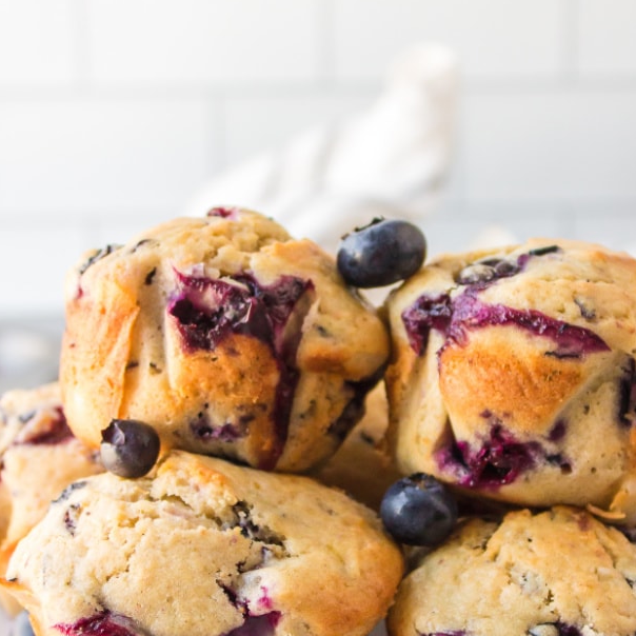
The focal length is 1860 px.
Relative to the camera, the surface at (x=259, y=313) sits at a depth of 35.5 centimetres.
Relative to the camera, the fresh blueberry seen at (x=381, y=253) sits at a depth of 36.3 centimetres.
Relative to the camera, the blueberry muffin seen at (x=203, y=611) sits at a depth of 33.1 centimetres.
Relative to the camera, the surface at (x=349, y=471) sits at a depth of 39.2 centimetres.
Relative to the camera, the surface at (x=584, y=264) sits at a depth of 35.9 centimetres.
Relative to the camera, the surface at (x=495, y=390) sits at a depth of 34.7 centimetres.
